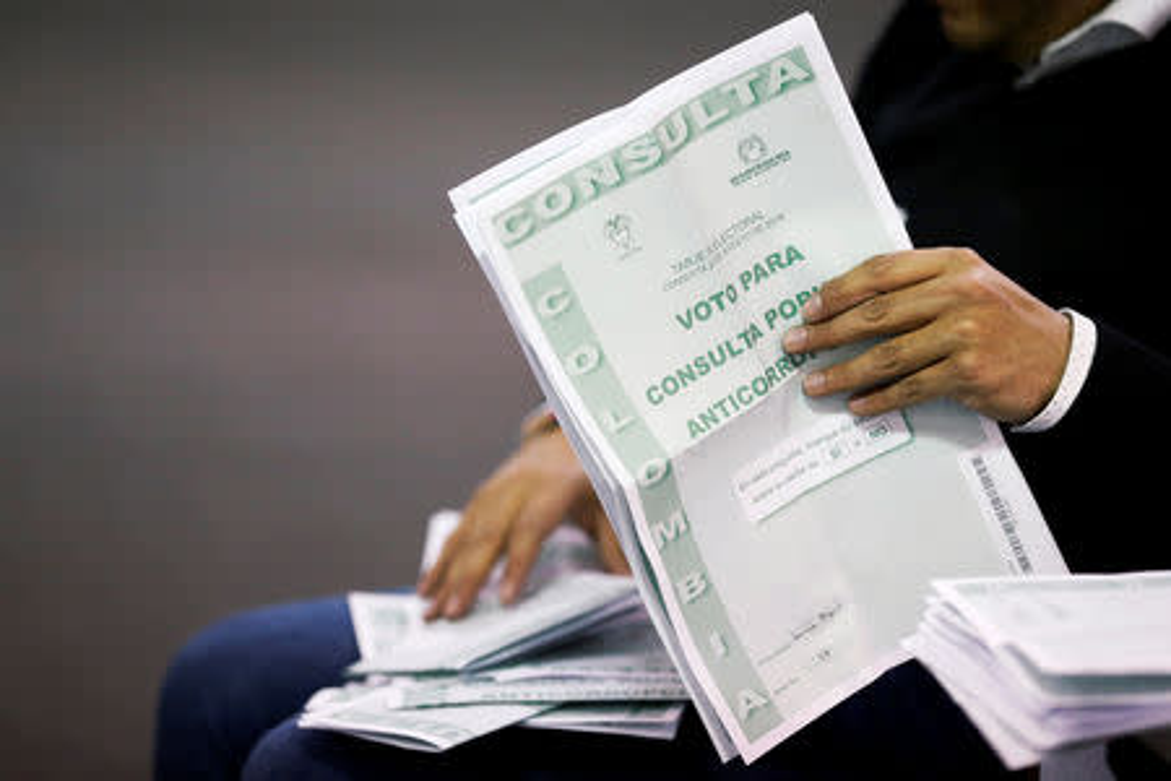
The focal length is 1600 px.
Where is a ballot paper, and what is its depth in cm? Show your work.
Pixel: (716, 391)
Endpoints: (638, 100), (857, 688)
Size in pixels = sqrt((857 - 638)^2 + (688 - 100)^2) = 627 px
Real size ≈ 32.5 cm
Distance from the camera = focal length * real size / size in pixels = 1600 * 32.5 / 627 = 82.9 cm
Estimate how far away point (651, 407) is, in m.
0.81
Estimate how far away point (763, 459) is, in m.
0.83
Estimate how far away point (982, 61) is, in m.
1.14
